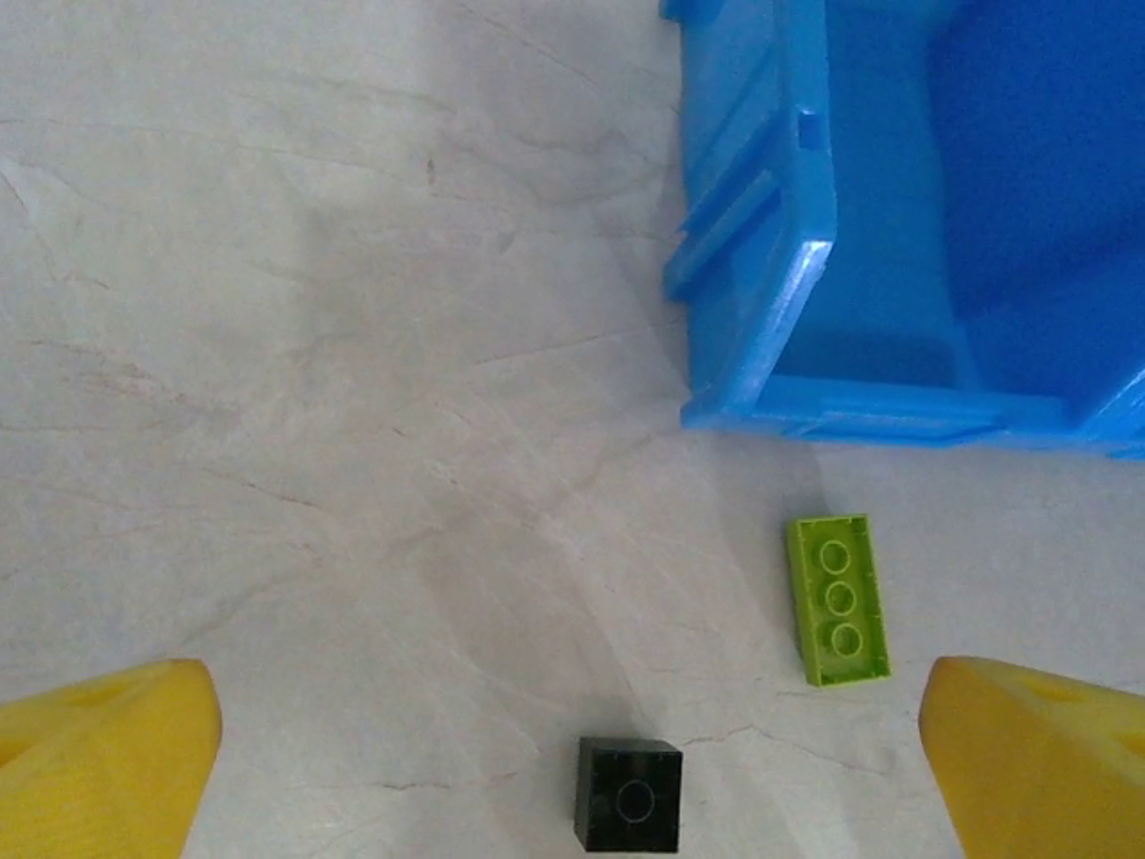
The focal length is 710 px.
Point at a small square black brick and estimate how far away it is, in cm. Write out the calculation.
Position in the image: (627, 777)
Edge pixels: (577, 793), (679, 798)
Span in pixels = √((679 - 577)² + (798 - 793)²) = 102 px
True span ≈ 3.4 cm
Depth = focal length × true span / span in pixels = 710 × 3.4 / 102 = 23.7 cm
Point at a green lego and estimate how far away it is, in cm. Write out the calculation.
Position in the image: (829, 550)
Edge pixels: (825, 518), (849, 682)
Span in pixels = √((849 - 825)² + (682 - 518)²) = 166 px
True span ≈ 6.4 cm
Depth = focal length × true span / span in pixels = 710 × 6.4 / 166 = 27.4 cm
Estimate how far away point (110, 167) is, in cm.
25.8
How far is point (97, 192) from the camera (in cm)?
25.5
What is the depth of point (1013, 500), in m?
0.311
